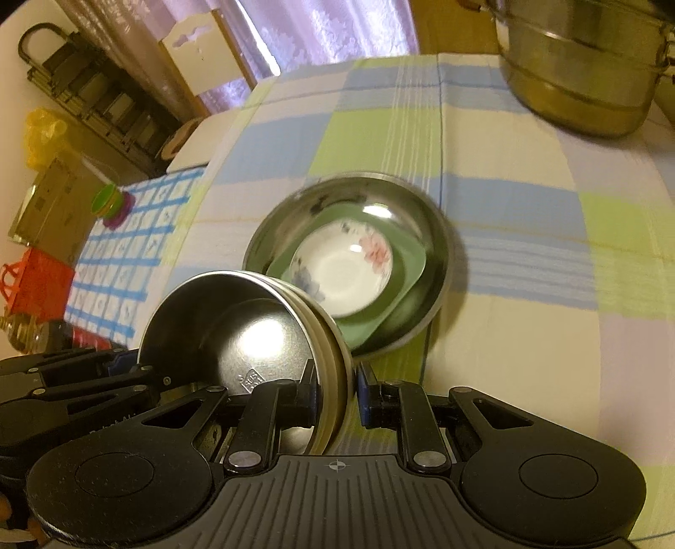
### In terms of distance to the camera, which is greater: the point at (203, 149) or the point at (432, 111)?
I think the point at (203, 149).

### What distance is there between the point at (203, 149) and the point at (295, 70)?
About 30.4 inches.

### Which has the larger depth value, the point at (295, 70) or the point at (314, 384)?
The point at (295, 70) is deeper.

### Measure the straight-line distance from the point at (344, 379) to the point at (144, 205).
Estimated: 50.3 inches.

